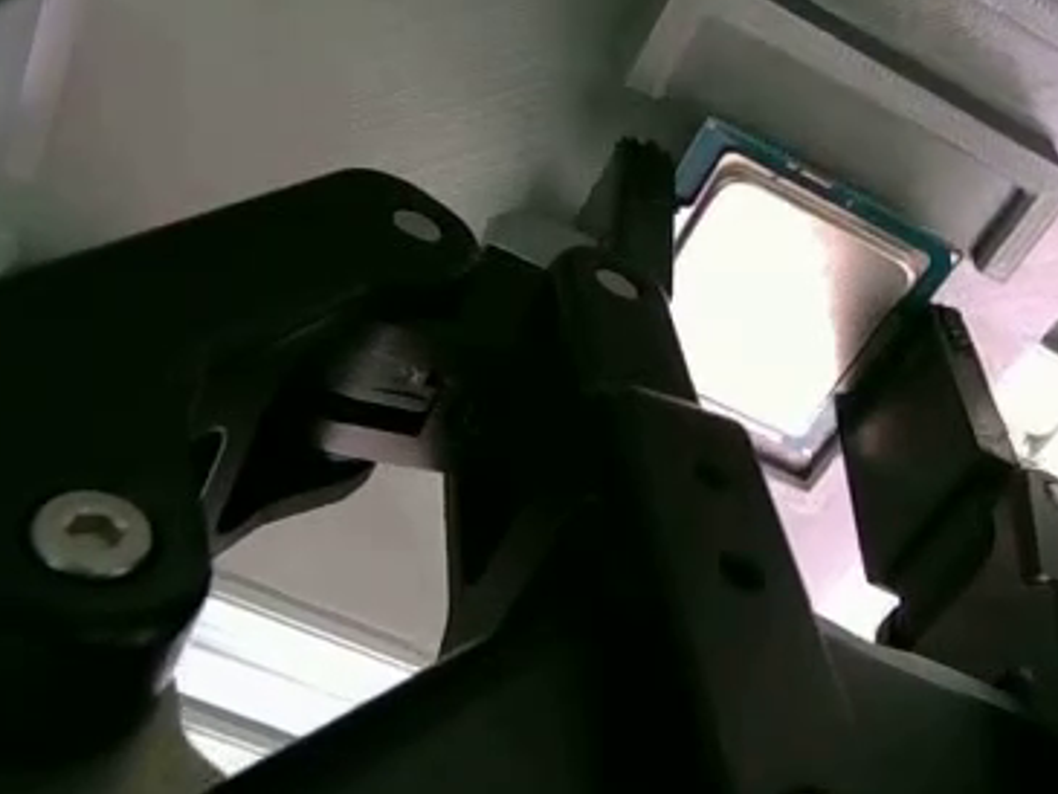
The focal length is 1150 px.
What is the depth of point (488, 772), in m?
0.066
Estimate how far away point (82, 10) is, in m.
0.150
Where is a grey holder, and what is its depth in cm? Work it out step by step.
Position in the image: (737, 47)
Endpoints: (662, 15), (1053, 219)
Size in pixels = √((1053 − 662)² + (219 − 15)²) = 441 px
Actual size ≈ 5.7 cm
Depth = focal length × actual size / size in pixels = 1150 × 5.7 / 441 = 14.9 cm
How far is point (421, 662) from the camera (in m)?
0.226
